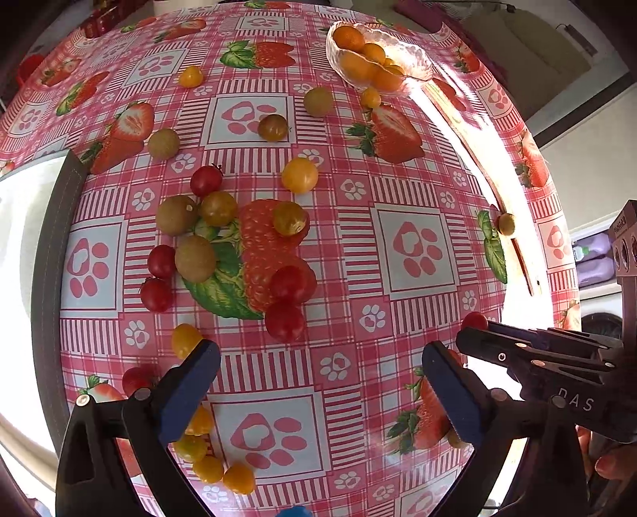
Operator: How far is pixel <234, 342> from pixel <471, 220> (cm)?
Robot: 22.6
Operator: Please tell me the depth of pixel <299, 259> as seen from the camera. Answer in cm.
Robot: 15.4
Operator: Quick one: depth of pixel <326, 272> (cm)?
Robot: 15.6
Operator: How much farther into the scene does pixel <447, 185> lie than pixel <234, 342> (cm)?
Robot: 6.8
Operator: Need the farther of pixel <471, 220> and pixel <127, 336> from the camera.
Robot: pixel <471, 220>
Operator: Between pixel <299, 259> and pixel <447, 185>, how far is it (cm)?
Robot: 16.1
